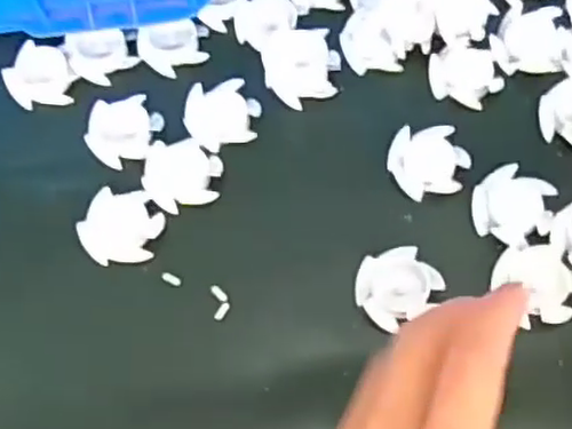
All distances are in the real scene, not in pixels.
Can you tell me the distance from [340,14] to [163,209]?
0.161 metres

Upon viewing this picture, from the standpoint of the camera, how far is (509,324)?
24.3cm

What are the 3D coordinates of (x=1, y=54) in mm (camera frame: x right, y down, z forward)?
(-163, -92, 438)

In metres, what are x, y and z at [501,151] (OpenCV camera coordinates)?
(0.117, -0.034, 0.404)

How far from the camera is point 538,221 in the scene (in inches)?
14.62

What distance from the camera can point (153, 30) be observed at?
44.0 cm

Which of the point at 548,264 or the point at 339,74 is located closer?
the point at 548,264

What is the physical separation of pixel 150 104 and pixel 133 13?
59mm

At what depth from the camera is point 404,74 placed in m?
0.429

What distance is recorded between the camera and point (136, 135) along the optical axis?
408 millimetres

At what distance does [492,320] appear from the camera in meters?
0.242

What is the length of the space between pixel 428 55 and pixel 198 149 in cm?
13.8

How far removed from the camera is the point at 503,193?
378 mm

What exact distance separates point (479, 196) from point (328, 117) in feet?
0.318

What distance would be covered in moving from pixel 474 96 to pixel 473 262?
9.7 cm

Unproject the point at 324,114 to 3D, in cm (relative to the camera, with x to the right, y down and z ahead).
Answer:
(2.2, -5.6, 42.2)

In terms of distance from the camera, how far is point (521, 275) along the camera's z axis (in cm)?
36.4

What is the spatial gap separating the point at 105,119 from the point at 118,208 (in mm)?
56

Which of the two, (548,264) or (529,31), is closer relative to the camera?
(548,264)

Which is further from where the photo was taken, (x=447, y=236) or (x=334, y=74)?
(x=334, y=74)

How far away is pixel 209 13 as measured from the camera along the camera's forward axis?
44.2cm
